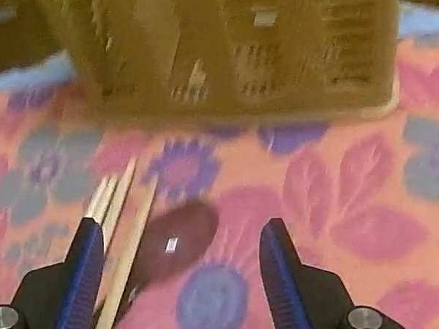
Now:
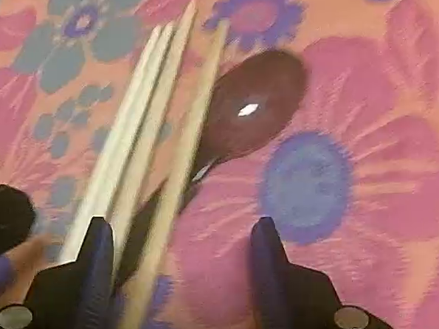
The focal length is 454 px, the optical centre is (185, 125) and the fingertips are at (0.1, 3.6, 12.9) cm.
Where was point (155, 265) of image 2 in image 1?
out of view
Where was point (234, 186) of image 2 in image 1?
[157, 303]
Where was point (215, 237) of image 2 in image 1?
out of view
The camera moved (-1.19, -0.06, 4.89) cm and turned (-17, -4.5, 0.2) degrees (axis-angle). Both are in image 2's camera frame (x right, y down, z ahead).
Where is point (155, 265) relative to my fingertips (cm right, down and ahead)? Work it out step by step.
In image 1: out of view, so can't triangulate
Depth by eye: about 14.0 cm
Right of the camera: about -1.0 cm
Down from the camera: about 4.5 cm
Offset = (right, down, depth) - fingertips = (-1.0, 4.5, 14.0) - (0.1, 3.6, 12.9) = (-1.1, 0.9, 1.1) cm
Between the fingers? maybe
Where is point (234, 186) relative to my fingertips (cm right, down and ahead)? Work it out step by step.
In image 1: (157, 303)
Lens distortion: noticeable, but triangulation still works here
Corrected for the turn = (157, 303) rotated by (17, 4.5, -0.2) degrees = (194, 160)
Shift in x = 194 - 234 = -40 px
Pixels from centre = 194 - 185 = 9 px
Depth = (focal length * move right - pixels from centre * move ahead) / shift = (454 * (-1.19) - 9 * 4.89) / (-40) = (-540.26 - 44.01) / (-40) = -584.27 / (-40) = 14.6 cm
Right of the camera = (x - centre x) * depth / focal length = (234 - 185) * 14.6 / 454 = 1.6 cm
Down from the camera = (y - centre y) * depth / focal length = (186 - 125) * 14.6 / 454 = 2.0 cm
Offset = (right, down, depth) - fingertips = (1.6, 2.0, 14.6) - (0.1, 3.6, 12.9) = (1.5, -1.6, 1.7) cm
Between the fingers? no
